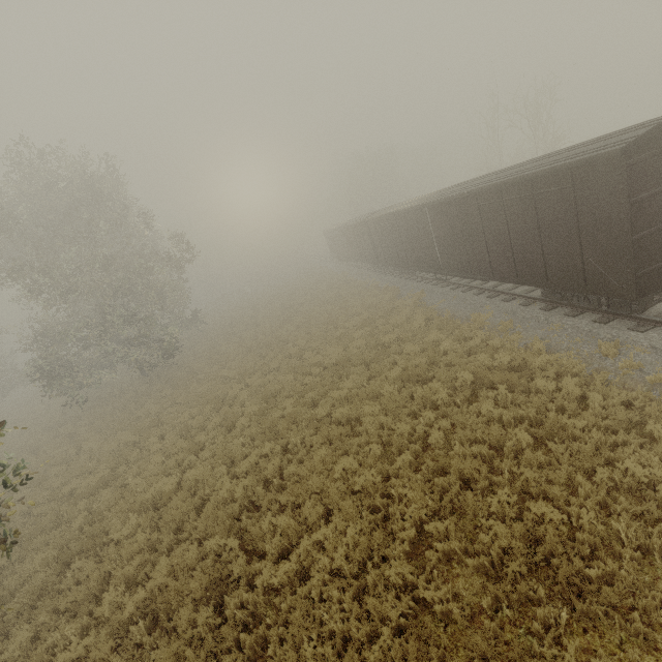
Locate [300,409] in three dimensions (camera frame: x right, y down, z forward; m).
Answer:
(-1.14, 2.92, 12.38)

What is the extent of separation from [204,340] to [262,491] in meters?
24.2

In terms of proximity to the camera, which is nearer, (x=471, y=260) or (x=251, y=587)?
(x=251, y=587)

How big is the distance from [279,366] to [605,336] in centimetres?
1357

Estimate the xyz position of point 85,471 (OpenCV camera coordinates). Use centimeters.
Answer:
(-1070, 611, 1442)

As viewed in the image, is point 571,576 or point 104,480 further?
point 104,480

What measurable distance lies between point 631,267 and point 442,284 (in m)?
11.4

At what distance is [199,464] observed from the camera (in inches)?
447

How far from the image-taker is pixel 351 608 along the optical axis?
5652mm

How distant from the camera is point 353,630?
523 centimetres

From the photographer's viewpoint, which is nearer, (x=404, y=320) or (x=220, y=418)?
(x=220, y=418)

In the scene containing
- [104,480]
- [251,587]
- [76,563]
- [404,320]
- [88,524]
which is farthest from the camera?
[404,320]

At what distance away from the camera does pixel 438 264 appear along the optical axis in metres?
17.2

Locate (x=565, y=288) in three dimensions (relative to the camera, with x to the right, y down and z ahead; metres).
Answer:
(7.19, -1.32, 10.16)

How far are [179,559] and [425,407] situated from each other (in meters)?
7.45

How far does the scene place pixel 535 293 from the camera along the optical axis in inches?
538

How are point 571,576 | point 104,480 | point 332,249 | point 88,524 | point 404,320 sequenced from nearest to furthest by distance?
point 571,576
point 88,524
point 104,480
point 404,320
point 332,249

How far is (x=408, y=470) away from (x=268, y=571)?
3673mm

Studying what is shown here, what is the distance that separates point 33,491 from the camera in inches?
546

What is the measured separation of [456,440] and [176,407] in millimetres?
14375

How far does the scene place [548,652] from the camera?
4.23 metres

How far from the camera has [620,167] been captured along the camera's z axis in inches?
292

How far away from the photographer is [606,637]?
4.43 meters
